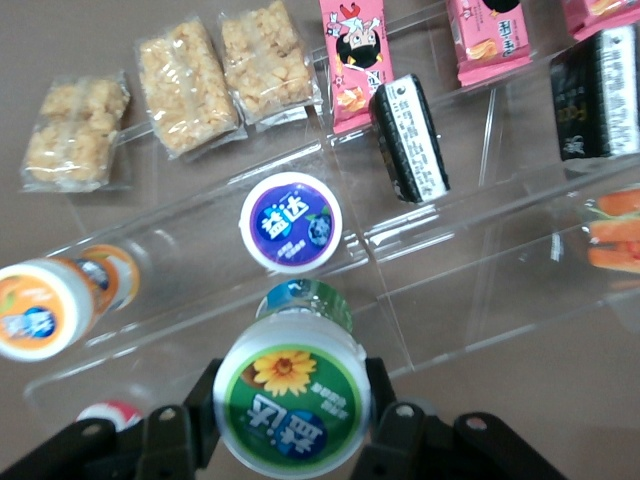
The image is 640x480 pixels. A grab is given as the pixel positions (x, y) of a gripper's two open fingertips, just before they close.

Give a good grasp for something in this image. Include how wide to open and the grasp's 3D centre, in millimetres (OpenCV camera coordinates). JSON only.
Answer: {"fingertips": [[251, 173], [337, 265]], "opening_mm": 76, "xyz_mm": [-18, -12, 234]}

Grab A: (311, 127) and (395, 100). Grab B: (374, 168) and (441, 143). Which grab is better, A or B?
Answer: B

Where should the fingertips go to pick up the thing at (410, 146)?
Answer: [[366, 159], [441, 133]]

